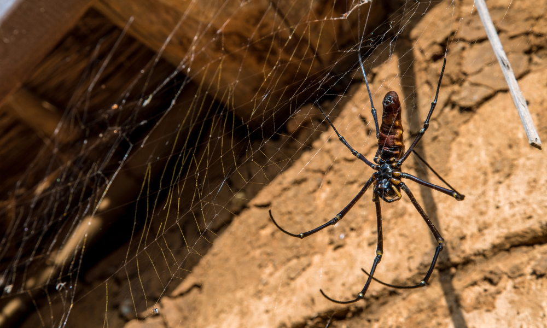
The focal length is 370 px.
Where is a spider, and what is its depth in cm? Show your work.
Pixel: (387, 180)
Endpoints: (361, 298), (444, 58)
Size in the image = √((444 - 361)² + (298 - 58)²) = 254 px
True size ≈ 11.5 cm
Distance from the camera = focal length · true size / size in the image = 370 · 11.5 / 254 = 16.8 cm
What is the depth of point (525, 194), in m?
0.179
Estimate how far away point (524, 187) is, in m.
0.181
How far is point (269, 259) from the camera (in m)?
0.249
